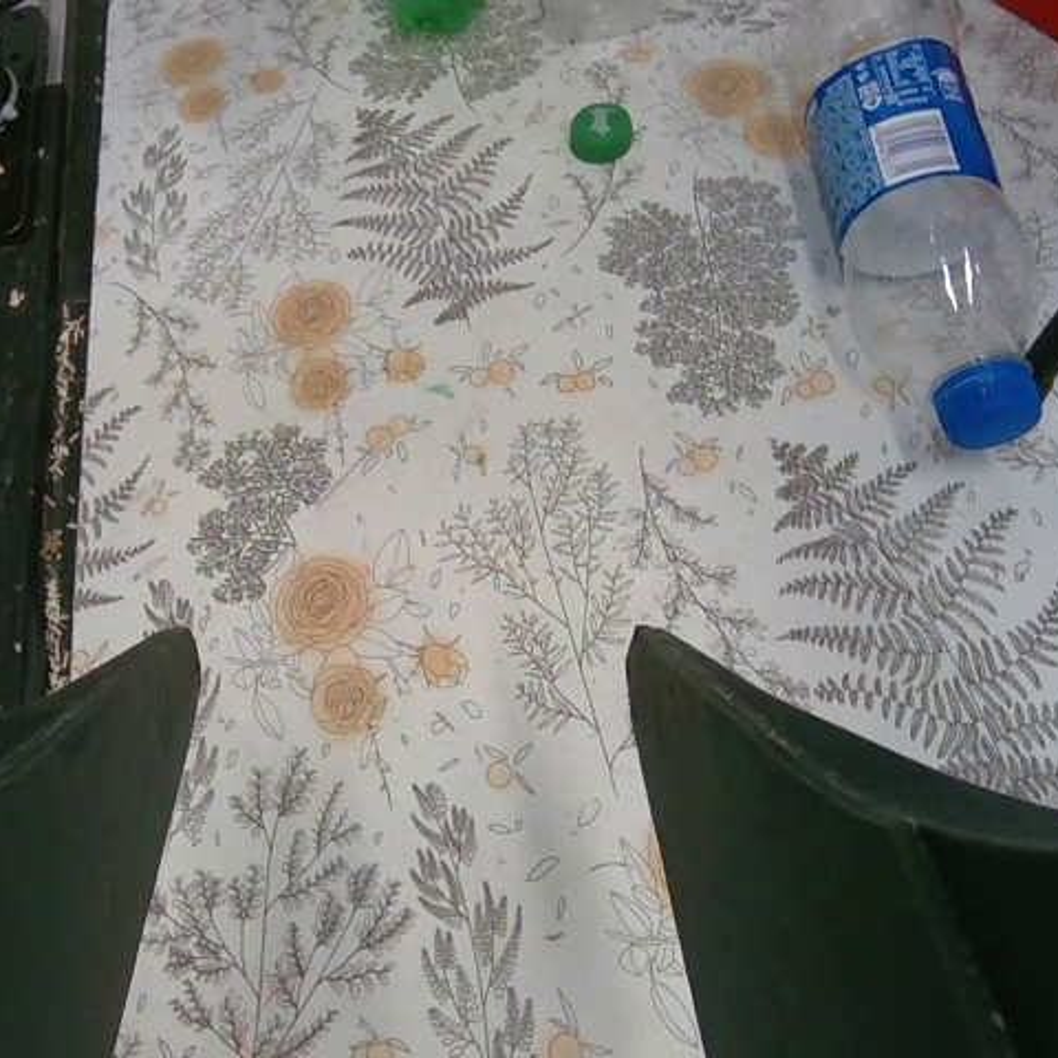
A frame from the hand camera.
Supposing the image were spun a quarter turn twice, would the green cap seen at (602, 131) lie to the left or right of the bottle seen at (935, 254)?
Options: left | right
right
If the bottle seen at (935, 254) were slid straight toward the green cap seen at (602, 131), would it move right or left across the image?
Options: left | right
left
